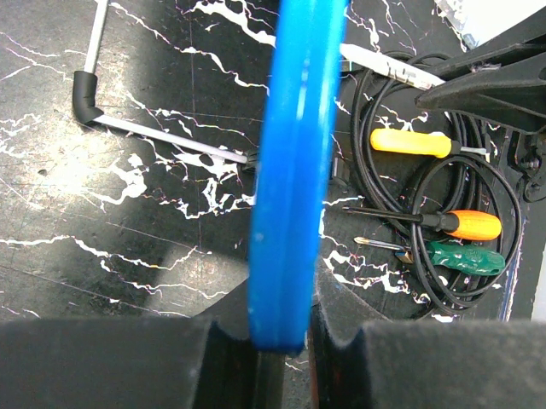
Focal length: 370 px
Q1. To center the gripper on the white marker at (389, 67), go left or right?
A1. right

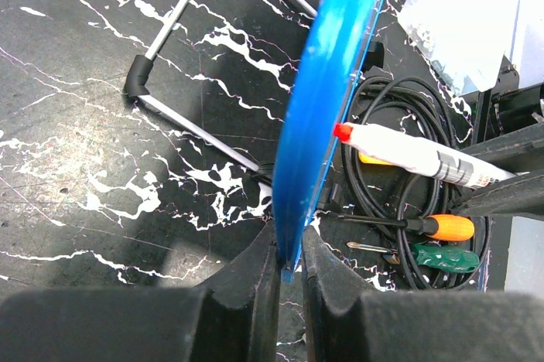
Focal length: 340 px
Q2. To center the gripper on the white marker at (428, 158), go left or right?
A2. right

